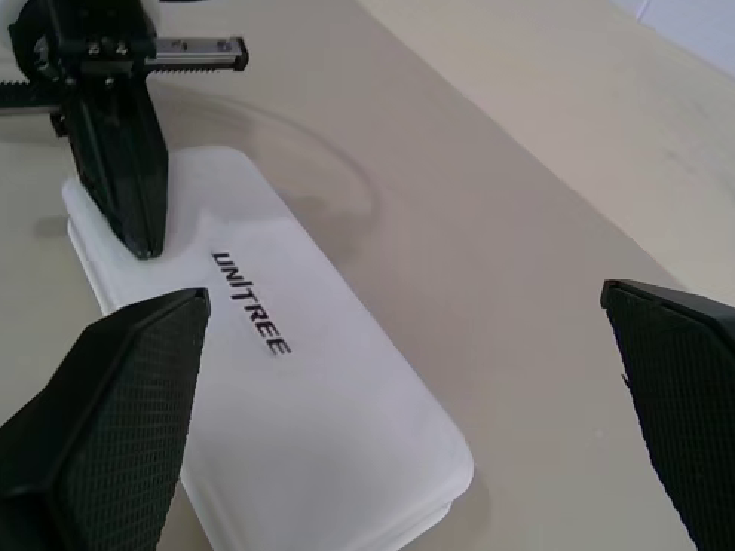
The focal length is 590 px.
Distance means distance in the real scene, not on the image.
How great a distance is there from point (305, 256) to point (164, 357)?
17.4 centimetres

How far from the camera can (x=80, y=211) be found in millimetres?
243

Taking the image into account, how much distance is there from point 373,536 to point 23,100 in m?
0.217

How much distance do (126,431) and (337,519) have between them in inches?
5.13

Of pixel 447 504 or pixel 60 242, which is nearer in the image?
pixel 447 504

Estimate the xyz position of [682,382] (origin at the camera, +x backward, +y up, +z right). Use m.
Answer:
(-0.079, -0.014, 0.042)

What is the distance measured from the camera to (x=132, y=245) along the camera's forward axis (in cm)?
22.6

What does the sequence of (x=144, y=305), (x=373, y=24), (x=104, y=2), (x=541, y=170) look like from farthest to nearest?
1. (x=373, y=24)
2. (x=541, y=170)
3. (x=104, y=2)
4. (x=144, y=305)

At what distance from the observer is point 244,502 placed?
18.0cm

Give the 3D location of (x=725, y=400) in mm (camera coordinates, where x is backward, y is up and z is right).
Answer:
(-70, -15, 42)

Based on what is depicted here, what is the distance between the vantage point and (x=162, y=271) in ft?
0.754

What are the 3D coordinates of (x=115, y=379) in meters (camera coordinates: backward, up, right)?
(-0.067, -0.012, -0.029)

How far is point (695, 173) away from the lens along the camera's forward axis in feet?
1.618

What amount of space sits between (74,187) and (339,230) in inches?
4.98

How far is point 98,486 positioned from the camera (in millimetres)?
62

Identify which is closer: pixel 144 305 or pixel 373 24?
pixel 144 305

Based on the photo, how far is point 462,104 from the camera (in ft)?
1.527

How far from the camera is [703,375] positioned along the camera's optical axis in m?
0.074

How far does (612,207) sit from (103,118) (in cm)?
33.7

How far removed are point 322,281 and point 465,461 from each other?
0.295 feet

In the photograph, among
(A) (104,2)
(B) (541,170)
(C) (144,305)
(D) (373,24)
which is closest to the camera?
(C) (144,305)

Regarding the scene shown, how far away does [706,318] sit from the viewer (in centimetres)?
7.6

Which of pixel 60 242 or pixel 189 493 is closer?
pixel 189 493
